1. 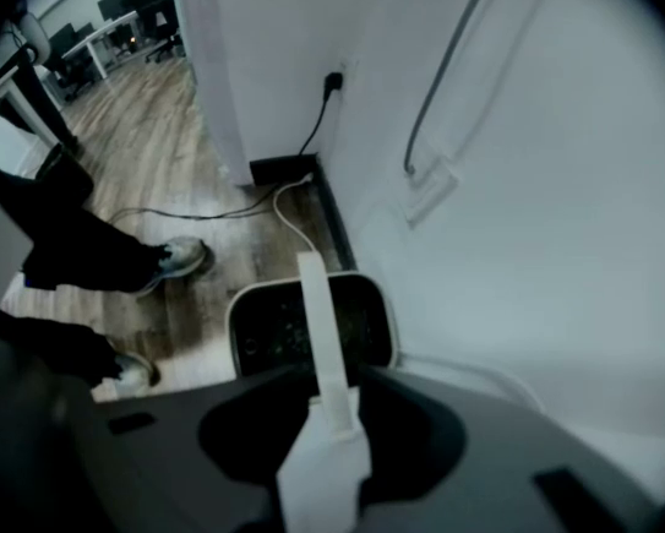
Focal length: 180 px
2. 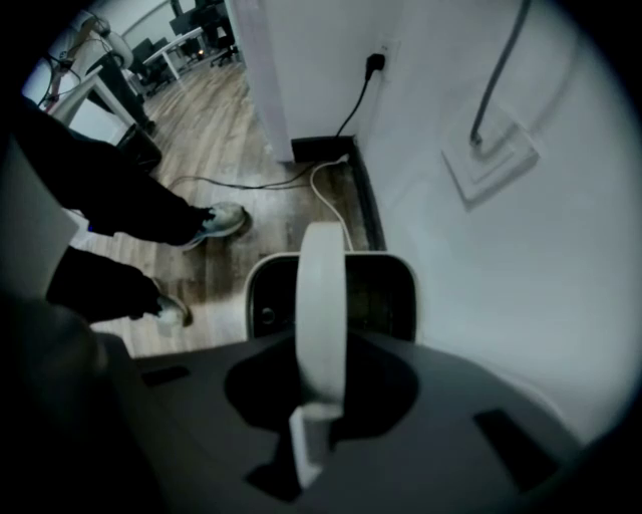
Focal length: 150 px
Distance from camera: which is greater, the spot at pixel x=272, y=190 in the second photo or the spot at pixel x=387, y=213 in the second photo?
the spot at pixel x=272, y=190 in the second photo
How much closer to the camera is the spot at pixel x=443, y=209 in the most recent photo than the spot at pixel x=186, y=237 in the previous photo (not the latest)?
28.3 cm
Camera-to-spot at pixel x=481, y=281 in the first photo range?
14.0 cm
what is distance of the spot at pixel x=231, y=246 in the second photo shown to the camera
43.1 cm
